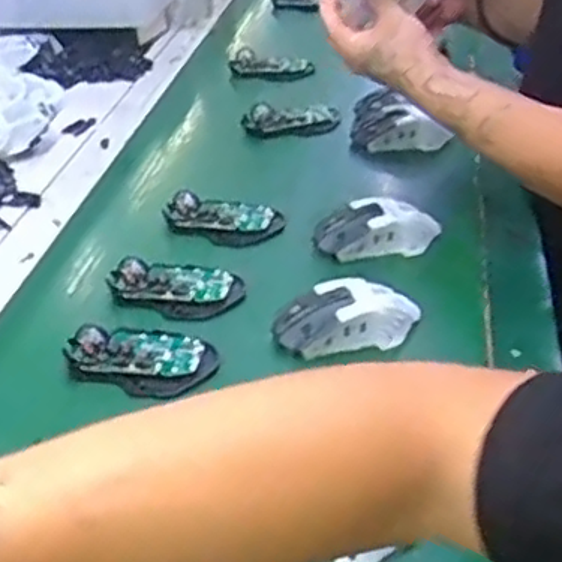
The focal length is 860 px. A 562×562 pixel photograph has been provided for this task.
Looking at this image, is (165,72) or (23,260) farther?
(165,72)

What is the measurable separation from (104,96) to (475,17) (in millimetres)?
494

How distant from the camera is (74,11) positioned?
1.242 meters

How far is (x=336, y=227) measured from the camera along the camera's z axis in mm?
782

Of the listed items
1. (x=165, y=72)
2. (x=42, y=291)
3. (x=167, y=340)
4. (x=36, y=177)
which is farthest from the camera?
(x=165, y=72)

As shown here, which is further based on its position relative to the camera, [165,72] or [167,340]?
[165,72]

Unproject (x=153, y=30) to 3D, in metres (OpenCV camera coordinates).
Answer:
(-0.195, -0.383, 1.316)

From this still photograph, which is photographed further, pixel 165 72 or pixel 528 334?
pixel 165 72

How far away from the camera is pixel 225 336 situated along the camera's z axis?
2.233 feet

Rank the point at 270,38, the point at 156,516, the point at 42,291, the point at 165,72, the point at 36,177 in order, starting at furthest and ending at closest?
the point at 270,38 > the point at 165,72 > the point at 36,177 > the point at 42,291 > the point at 156,516

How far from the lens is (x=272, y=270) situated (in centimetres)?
75.8

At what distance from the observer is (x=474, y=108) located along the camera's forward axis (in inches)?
28.82

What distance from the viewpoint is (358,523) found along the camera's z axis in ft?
1.053

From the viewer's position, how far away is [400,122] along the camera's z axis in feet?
3.130

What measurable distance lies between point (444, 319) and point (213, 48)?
793 millimetres

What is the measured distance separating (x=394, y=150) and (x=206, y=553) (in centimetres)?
69.3

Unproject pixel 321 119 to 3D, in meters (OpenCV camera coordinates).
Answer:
(0.049, -0.196, 1.048)

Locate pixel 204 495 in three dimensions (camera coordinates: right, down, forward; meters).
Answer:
(-0.027, 0.075, 0.303)

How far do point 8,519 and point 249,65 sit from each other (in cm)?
95.9

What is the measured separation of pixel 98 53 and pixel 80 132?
0.268 metres

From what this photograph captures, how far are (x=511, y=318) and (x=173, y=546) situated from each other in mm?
536

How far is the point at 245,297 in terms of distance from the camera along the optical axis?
2.411 feet

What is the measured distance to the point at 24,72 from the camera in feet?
3.801
